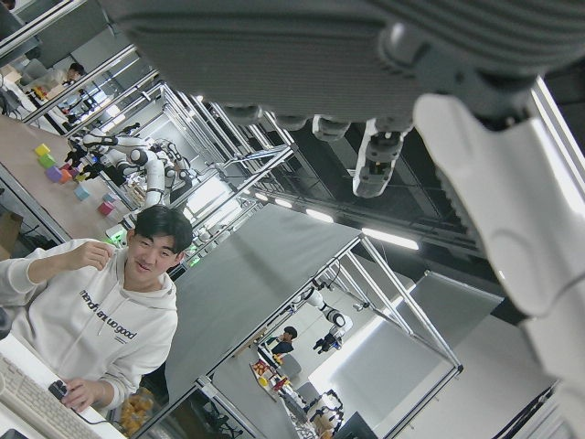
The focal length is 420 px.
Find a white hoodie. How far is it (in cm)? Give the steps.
Location: (94, 329)
Edges: (14, 258), (164, 360)
Size in pixels = √((164 - 14)² + (360 - 258)²) = 181 px
Actual size ≈ 58.0 cm
Depth = focal length × actual size / size in pixels = 420 × 58.0 / 181 = 134.6 cm
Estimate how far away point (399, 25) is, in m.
0.07
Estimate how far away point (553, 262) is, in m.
0.07
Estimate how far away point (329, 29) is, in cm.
7.2
